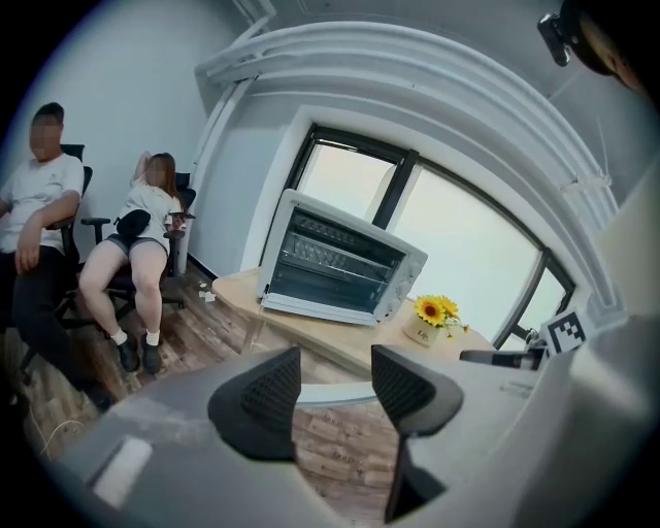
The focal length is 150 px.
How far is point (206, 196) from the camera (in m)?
1.246
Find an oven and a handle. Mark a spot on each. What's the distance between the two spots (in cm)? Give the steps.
Oven: pixel (340, 268), depth: about 39.0 cm
Handle: pixel (335, 393), depth: about 21.2 cm
Offset across the image: about 20.2 cm
Depth offset = 39.0 - 21.2 = 17.8 cm
Total distance = sqrt(offset across the image^2 + depth offset^2) = sqrt(20.2^2 + 17.8^2) = 26.9 cm
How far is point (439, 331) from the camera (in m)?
0.439
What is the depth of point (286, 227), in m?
0.301
